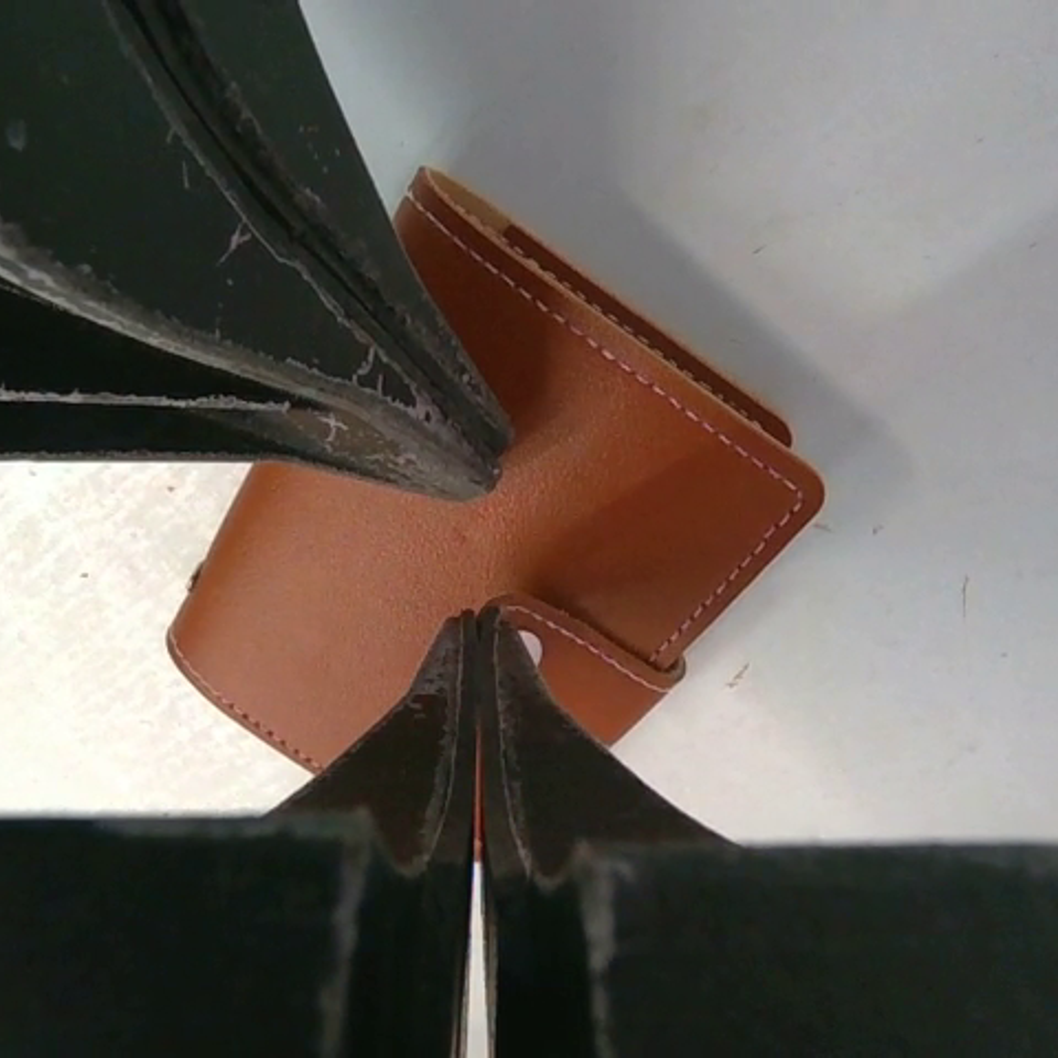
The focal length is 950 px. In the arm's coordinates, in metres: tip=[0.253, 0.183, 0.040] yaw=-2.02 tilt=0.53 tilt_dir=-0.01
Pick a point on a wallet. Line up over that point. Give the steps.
Wallet: at (657, 494)
Going straight down, the gripper lands at: (492, 607)
Gap right in the image ~ 0.025 m
Gap up in the image ~ 0.022 m
Image right, in the arm's axes = (cos(yaw), sin(yaw)) = (cos(-2.02), sin(-2.02)) = (-0.434, -0.901)
Image up, in the arm's axes = (-sin(yaw), cos(yaw)) = (0.901, -0.434)
Move = gap right * image right + gap up * image up = 0.025 * (-0.434, -0.901) + 0.022 * (0.901, -0.434) = (0.009, -0.032) m
Target = tip + move = (0.253, 0.183) + (0.009, -0.032) = (0.262, 0.151) m
Length of the move = sqrt(0.009**2 + (-0.032)**2) = 0.033 m
Already lined up (within 0.02 m)? 0.033 >= 0.02, so no
